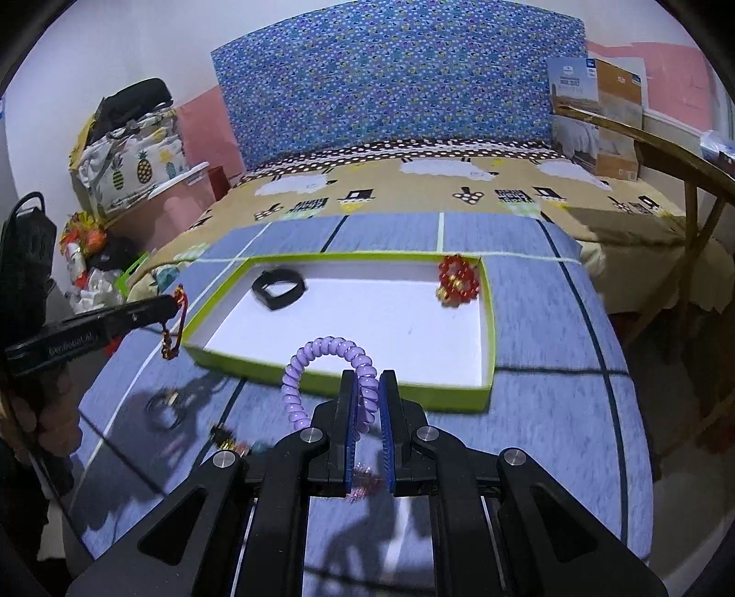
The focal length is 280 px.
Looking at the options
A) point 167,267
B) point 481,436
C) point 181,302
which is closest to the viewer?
point 481,436

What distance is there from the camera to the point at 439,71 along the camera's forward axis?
0.936m

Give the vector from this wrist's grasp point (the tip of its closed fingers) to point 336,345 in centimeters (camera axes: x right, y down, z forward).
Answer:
(-1.6, -1.8, 1.2)

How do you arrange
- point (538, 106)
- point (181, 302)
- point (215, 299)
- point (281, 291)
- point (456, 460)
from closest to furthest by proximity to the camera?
point (456, 460) → point (181, 302) → point (215, 299) → point (281, 291) → point (538, 106)

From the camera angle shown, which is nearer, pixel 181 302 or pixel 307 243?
pixel 181 302

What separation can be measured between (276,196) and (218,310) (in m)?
0.718

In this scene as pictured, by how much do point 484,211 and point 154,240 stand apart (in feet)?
4.076

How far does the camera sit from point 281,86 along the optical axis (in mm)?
1062

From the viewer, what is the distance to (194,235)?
28.97 inches

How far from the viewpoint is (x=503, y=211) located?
549mm

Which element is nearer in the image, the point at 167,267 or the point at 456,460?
the point at 456,460

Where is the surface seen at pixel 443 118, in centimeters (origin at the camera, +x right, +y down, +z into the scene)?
(37.4, -91.3, 110.3)

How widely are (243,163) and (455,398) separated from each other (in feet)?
5.524

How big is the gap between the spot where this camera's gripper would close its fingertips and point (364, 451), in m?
0.072

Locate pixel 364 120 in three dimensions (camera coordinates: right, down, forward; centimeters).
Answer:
(-0.7, -92.1, 116.8)

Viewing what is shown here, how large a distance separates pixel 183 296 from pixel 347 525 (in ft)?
0.668

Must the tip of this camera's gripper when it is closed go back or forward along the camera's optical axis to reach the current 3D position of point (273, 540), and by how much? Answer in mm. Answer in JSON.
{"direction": "back", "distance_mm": 91}

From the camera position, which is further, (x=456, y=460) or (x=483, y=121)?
(x=483, y=121)

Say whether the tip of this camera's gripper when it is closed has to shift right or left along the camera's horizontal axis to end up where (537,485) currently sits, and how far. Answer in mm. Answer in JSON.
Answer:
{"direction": "right", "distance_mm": 40}

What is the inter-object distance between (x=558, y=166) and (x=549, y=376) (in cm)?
108.9

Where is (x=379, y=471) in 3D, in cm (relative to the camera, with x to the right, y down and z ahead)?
(0.9, 10.4, 16.0)

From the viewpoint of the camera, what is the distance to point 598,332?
0.651 ft

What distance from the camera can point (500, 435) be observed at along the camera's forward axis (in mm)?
160

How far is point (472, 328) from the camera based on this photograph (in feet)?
0.774

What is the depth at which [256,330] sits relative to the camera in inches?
10.95

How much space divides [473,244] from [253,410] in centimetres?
31.0

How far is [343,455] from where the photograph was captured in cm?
6.8
